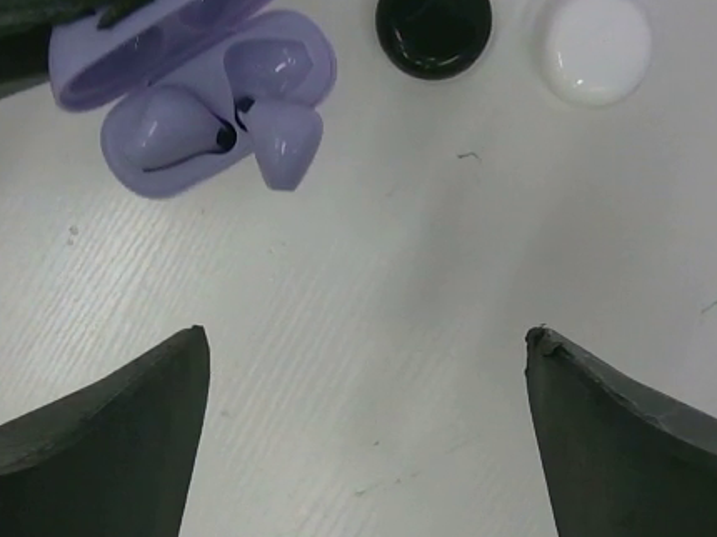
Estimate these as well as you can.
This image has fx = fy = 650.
> How far is the tiny lavender plastic earbud at (180, 130) from my fingertips? Give it in metres.
0.06 metres.
> Along the gripper's pointing direction, how far is the fingertip plane from the glossy black round disc? Give it in metres.
0.17 metres.
> Determine the left-right offset of the glossy black round disc from the fingertips. Give it in metres.
0.03 metres to the right.
